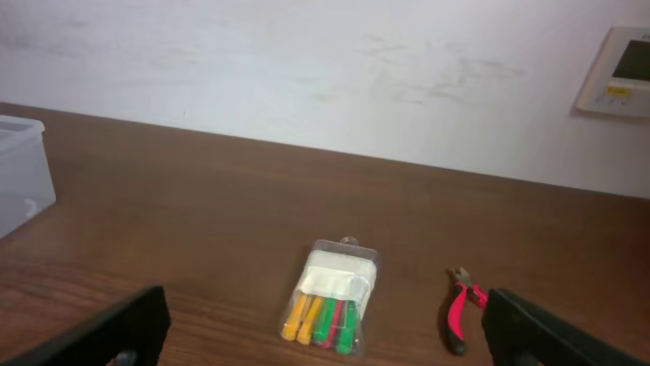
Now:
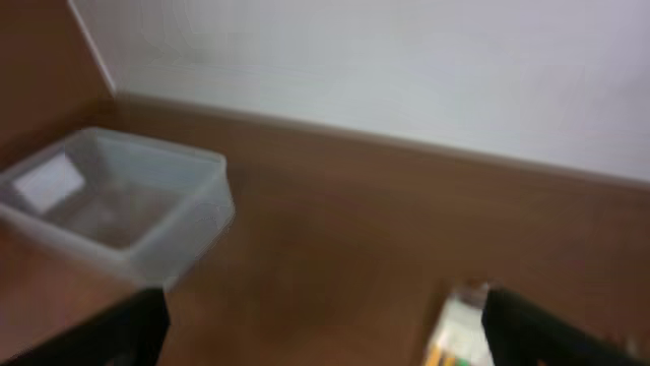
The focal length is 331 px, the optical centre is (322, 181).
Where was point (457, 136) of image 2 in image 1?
[315, 134]
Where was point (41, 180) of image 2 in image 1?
out of view
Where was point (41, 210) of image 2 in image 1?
out of view
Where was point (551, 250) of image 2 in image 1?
[399, 214]
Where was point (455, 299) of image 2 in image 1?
[318, 249]
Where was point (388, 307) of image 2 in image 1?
[250, 273]
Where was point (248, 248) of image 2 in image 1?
[72, 236]
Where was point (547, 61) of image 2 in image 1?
[381, 63]
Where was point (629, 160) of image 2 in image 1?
[445, 149]
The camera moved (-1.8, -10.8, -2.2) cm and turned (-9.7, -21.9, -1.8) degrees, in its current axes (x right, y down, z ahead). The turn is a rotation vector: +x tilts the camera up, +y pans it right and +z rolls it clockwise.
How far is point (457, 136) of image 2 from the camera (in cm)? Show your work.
In image 1: (315, 134)
Lens distortion: small
Without the rotation = (315, 134) rotated by (9.7, 21.9, 1.8) degrees = (453, 70)
Parallax in y = 70 - 136 = -66 px
Pixels from centre = 70 - 181 = -111 px
Depth = (focal length * move down - pixels from centre * move ahead) / parallax = (331 * (-10.8) - (-111) * (-2.2)) / (-66) = (-3574.8 - 244.2) / (-66) = -3819 / (-66) = 57.9 cm
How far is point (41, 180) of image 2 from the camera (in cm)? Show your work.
In image 1: out of view, so can't triangulate
Depth by eye ~ 52.1 cm
